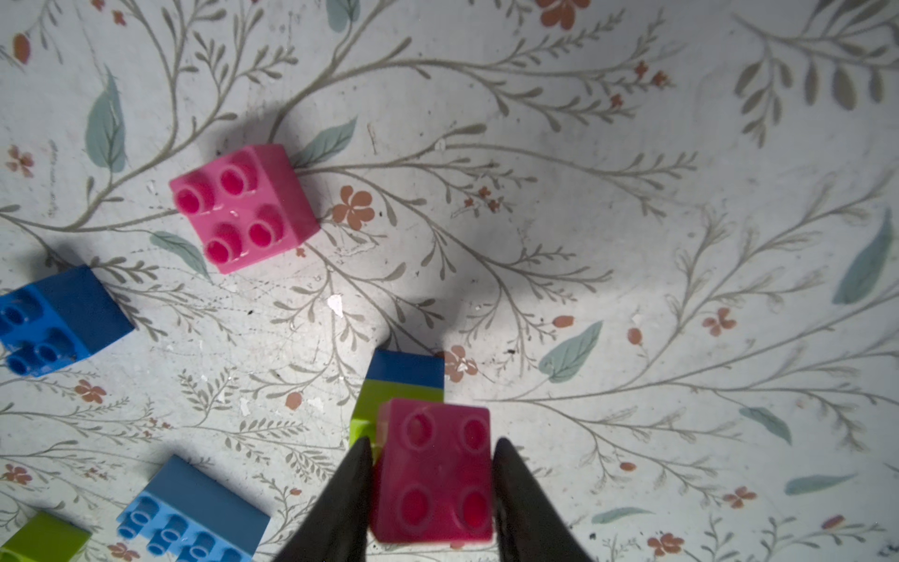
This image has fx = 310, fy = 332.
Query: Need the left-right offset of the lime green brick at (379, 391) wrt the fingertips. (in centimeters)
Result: 2.2 cm to the left.
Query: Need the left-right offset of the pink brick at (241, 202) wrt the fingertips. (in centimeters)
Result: 6.3 cm to the left.
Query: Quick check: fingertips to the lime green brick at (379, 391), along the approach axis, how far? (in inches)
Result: 1.0 in.
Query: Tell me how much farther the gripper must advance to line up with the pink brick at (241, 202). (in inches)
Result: 1.4 in.
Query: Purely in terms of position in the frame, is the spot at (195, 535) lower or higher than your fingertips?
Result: Lower.
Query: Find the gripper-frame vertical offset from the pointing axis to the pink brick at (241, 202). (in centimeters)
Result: 6.2 cm up.
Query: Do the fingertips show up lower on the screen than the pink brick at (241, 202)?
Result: Yes.
